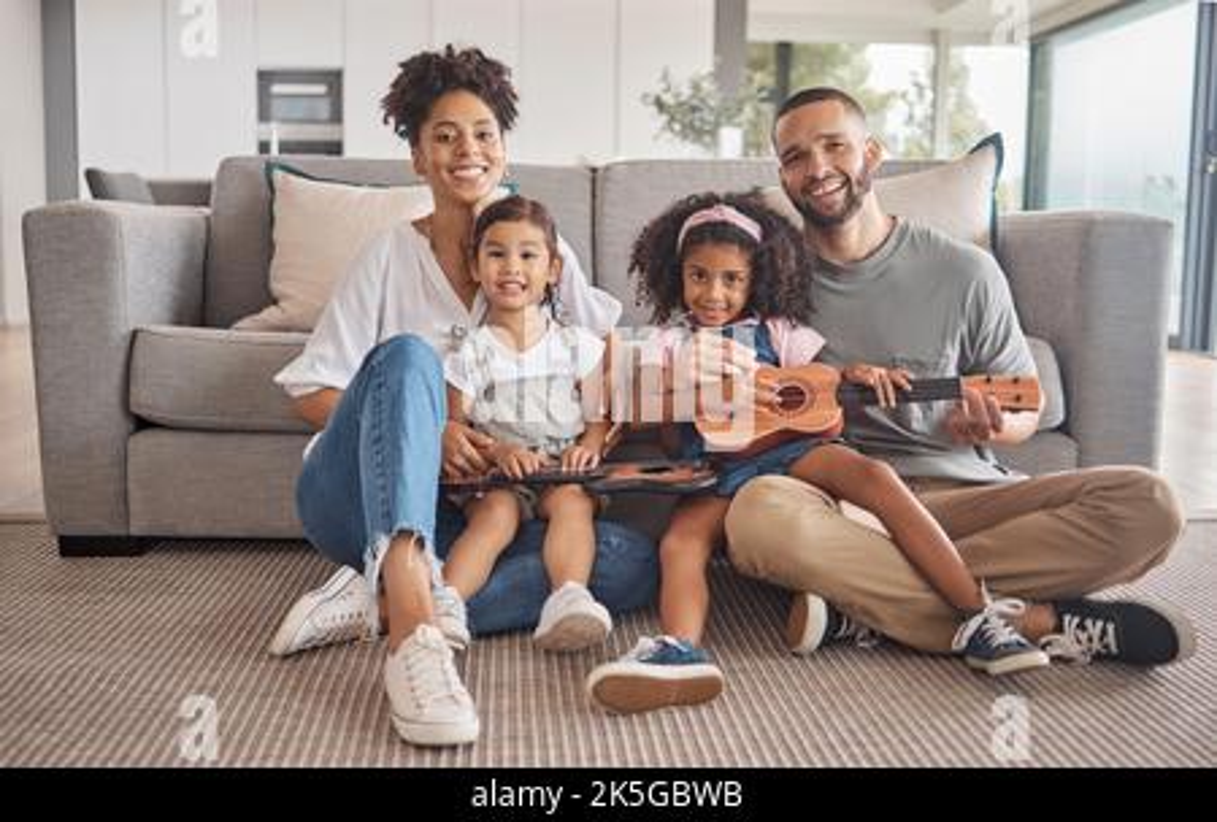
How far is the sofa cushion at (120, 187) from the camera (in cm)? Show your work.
Endpoints: (85, 182), (151, 189)
Actual size ≈ 16.1 cm
Size in pixels = √((151 - 85)² + (189 - 182)²) = 66 px
Focal length ≈ 1320 px
Depth = focal length · actual size / size in pixels = 1320 · 16.1 / 66 = 322.0 cm
